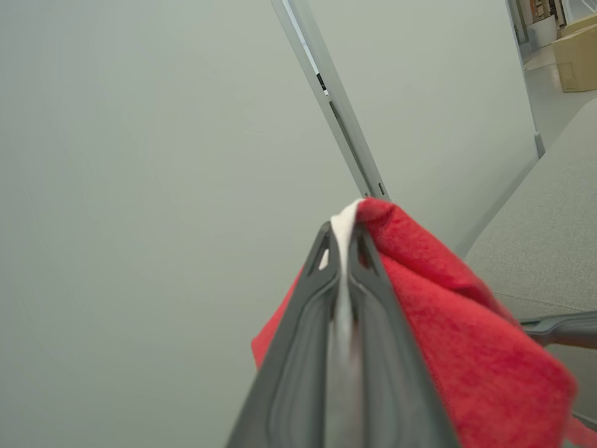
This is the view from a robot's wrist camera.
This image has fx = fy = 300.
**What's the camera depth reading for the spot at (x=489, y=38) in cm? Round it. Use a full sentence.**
The distance between the lens and the spot at (x=489, y=38) is 99 centimetres.

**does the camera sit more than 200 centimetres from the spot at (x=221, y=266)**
no

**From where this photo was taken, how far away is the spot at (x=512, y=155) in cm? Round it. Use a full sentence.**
The spot at (x=512, y=155) has a depth from the camera of 109 centimetres.

